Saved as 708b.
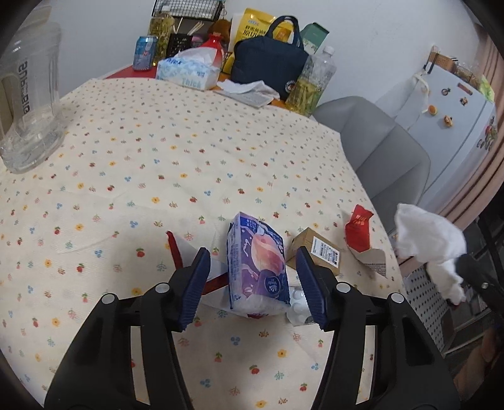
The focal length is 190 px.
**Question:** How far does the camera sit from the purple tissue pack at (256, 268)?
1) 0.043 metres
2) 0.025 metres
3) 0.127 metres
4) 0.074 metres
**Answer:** 3)

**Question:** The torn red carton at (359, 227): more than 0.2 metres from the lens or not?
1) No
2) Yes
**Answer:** 2)

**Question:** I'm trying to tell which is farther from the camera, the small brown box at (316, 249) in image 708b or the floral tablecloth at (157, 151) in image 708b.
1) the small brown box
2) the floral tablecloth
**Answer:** 2)

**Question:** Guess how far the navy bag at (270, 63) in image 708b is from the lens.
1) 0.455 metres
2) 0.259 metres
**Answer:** 1)

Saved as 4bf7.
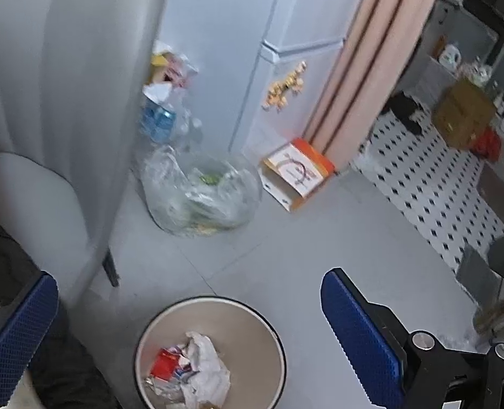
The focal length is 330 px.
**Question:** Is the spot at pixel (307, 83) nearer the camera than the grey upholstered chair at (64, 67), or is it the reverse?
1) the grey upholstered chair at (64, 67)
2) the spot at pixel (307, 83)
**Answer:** 1)

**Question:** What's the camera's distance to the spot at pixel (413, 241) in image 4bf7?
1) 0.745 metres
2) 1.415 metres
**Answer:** 2)

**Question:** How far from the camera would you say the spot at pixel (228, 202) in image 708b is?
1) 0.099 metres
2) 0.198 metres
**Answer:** 2)

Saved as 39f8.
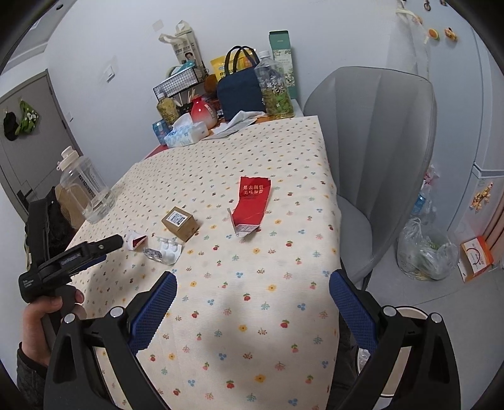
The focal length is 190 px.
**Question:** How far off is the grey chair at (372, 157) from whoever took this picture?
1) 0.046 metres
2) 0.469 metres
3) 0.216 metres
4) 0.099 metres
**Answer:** 2)

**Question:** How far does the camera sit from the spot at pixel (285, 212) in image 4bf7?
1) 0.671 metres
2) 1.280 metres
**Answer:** 2)

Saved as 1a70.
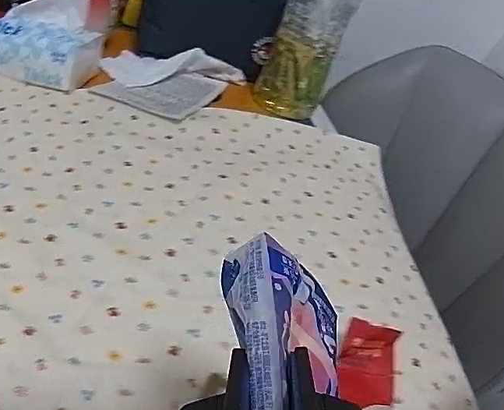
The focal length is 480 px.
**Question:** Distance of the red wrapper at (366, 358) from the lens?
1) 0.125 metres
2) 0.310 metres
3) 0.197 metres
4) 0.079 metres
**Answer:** 2)

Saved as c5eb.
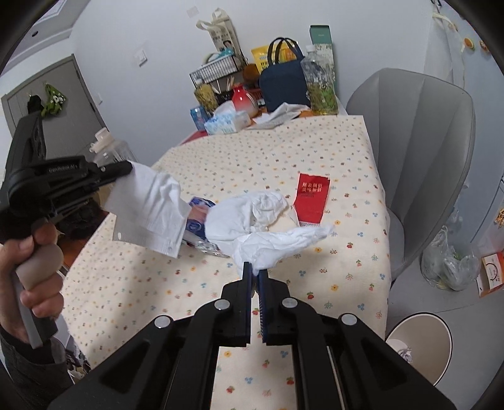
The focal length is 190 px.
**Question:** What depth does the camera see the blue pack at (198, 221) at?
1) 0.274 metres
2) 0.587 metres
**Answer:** 1)

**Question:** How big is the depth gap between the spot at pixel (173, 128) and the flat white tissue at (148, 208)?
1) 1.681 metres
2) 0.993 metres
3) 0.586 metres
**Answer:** 2)

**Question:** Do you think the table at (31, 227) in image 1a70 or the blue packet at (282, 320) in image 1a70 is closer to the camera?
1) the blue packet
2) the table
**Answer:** 1)

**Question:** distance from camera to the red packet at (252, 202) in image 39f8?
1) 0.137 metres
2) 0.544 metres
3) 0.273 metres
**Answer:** 3)

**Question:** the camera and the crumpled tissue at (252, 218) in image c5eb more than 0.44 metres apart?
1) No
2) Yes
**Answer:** 1)

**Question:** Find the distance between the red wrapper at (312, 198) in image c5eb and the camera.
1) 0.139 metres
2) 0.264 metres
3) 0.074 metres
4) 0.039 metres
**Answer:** 2)

